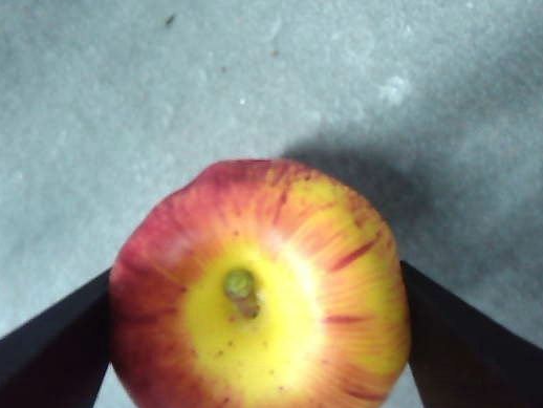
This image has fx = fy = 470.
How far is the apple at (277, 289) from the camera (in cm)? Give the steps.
True size ≈ 6.0 cm
Opposite edges: (111, 289), (405, 289)
Size in pixels = 405 - 111 = 294 px
Depth = focal length * true size / size in pixels = 470 * 6.0 / 294 = 9.6 cm
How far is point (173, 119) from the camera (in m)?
0.16
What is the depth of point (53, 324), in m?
0.09
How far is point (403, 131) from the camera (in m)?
0.14
